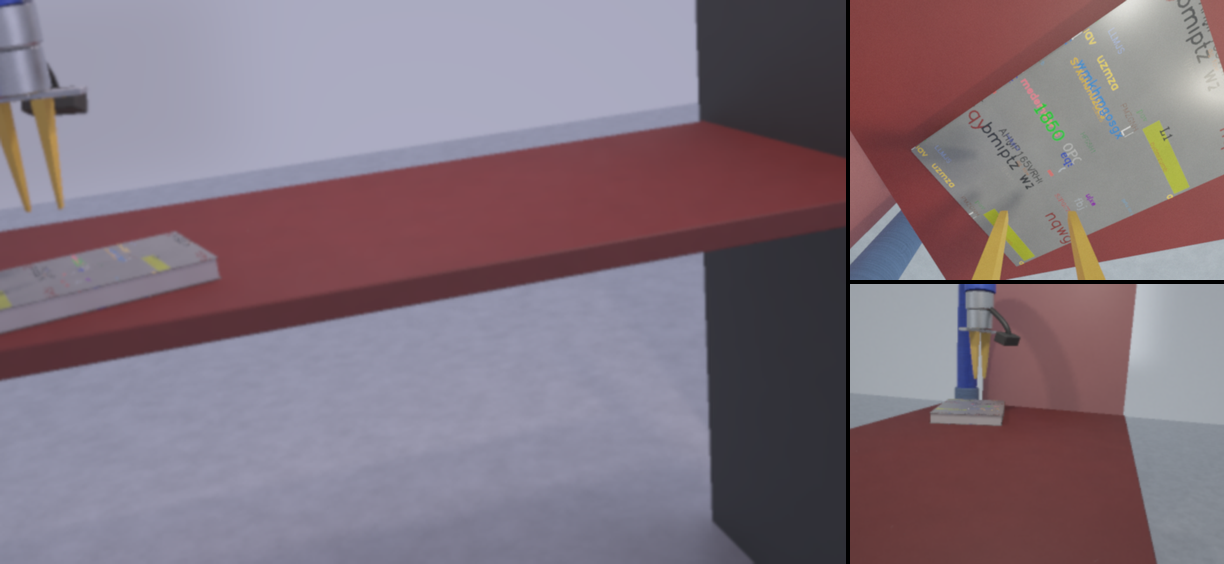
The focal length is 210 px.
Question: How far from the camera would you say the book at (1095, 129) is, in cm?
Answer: approx. 16.2 centimetres

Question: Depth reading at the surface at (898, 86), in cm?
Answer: approx. 17.2 centimetres

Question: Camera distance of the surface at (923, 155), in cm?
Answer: approx. 17.0 centimetres

